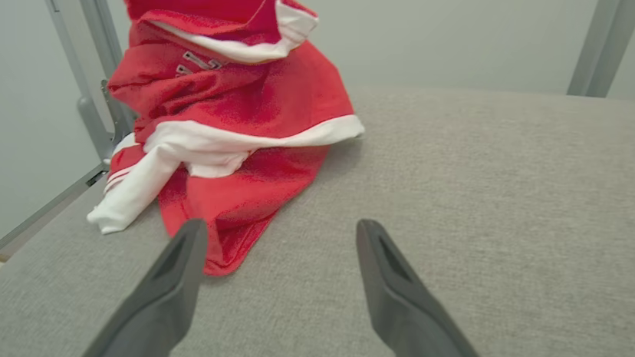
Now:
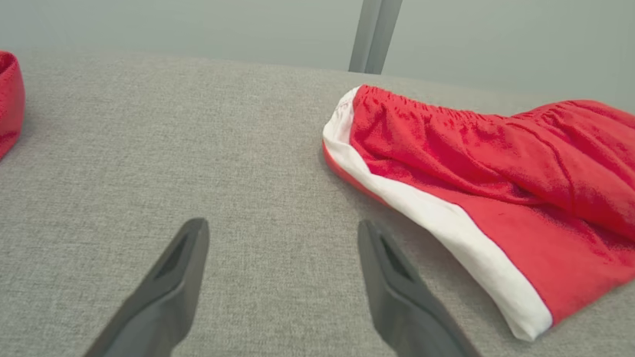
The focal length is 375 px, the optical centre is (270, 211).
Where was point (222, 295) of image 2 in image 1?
[538, 283]
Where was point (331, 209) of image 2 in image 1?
[625, 223]
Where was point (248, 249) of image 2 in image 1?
[552, 250]
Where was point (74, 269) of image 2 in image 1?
[407, 248]
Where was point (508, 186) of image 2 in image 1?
out of view
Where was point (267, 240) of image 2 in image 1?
[567, 244]
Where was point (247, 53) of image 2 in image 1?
[453, 81]
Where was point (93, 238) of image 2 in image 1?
[414, 228]
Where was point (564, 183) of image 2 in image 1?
out of view
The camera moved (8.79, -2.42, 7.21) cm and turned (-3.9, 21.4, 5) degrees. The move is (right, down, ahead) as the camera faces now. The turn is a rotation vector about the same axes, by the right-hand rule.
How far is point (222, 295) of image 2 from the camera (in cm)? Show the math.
Same point in image 1: (538, 283)
Lens distortion: small
Corrected for the turn = (538, 283) rotated by (3.9, -21.4, -5) degrees = (367, 233)
Shift in x = 367 - 222 = 145 px
Pixels from centre = 367 - 270 = 97 px
Depth = (focal length * move right - pixels from centre * move ahead) / shift = (375 * 8.79 - 97 * 7.21) / 145 = (3296.25 - 699.37) / 145 = 2596.88 / 145 = 17.9 cm
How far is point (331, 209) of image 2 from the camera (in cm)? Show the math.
Same point in image 1: (625, 223)
Lens distortion: too large to triangulate
Estimated depth ~ 21.9 cm
